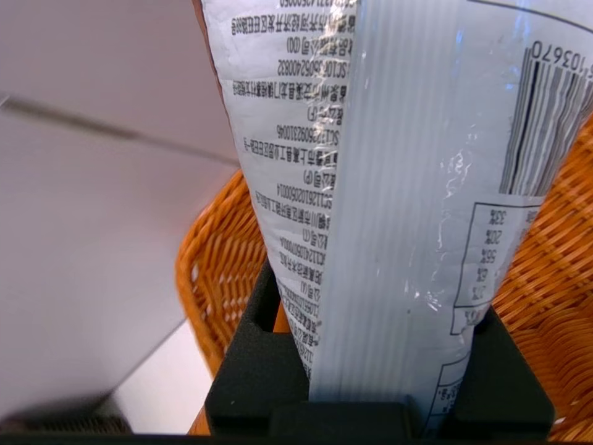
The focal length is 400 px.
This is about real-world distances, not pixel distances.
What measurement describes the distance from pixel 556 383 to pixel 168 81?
209mm

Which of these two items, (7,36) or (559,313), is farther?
(559,313)

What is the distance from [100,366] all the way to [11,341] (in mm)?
121

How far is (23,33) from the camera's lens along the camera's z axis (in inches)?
5.35

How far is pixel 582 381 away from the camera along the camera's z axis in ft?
0.492

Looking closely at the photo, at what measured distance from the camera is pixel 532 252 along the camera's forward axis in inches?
8.31

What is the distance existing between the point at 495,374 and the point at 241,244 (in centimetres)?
21.6

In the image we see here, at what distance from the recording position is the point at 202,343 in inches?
9.66

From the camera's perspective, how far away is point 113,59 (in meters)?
0.156

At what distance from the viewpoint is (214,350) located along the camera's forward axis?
240 mm

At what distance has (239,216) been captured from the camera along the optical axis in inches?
10.03

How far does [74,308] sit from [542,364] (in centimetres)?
28.3

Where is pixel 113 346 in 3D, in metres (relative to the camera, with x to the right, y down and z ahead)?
(-0.161, 0.109, 0.361)

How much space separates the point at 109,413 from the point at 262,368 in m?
0.470

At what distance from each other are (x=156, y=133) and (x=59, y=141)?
40mm

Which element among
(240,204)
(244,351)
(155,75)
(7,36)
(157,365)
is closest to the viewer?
(244,351)

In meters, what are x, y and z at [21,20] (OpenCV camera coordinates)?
(-0.088, -0.064, 0.133)

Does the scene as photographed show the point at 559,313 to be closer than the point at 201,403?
Yes

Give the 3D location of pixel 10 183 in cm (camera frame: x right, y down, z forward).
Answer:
(-12.1, -1.6, 17.7)

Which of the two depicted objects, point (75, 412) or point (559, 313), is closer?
point (559, 313)

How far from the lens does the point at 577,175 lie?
0.658ft

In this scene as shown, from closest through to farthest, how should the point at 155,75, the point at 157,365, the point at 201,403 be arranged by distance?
the point at 155,75
the point at 201,403
the point at 157,365

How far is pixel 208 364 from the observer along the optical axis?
240 mm
